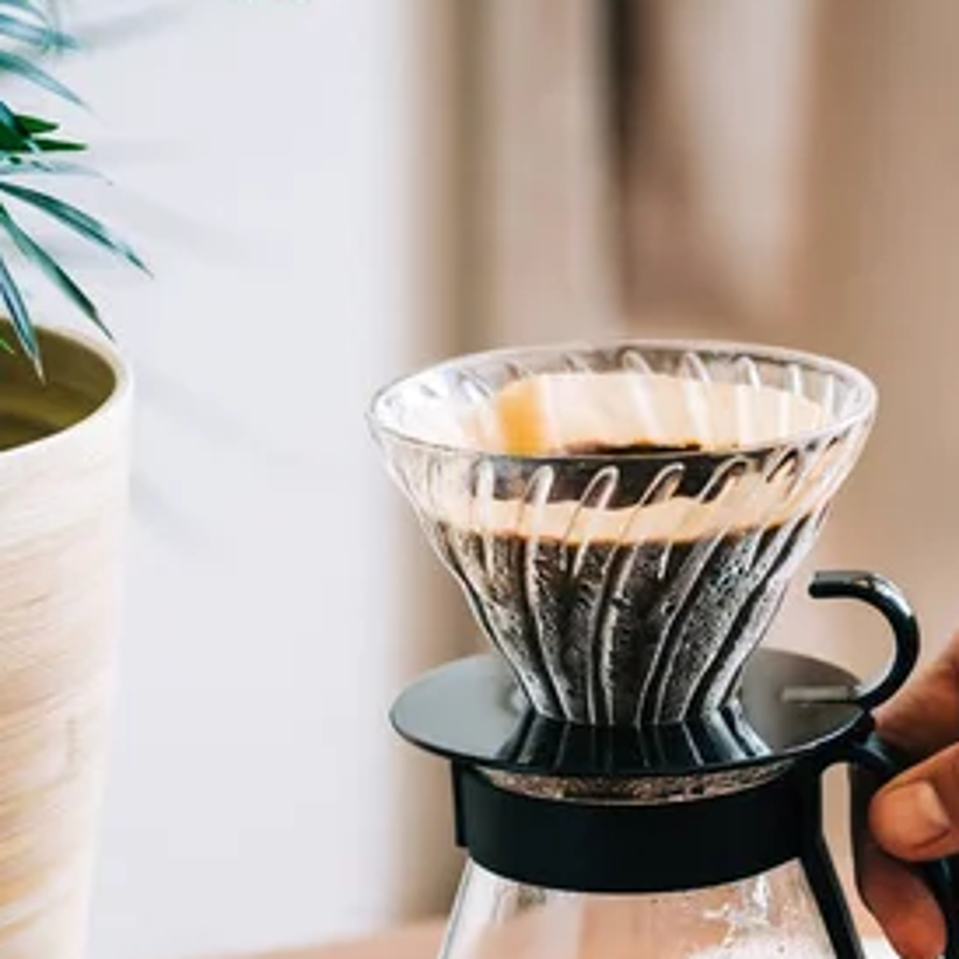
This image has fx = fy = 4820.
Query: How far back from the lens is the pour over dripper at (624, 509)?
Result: Maybe 42.9 in.
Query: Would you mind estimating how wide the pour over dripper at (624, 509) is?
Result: Something like 3.7 in.
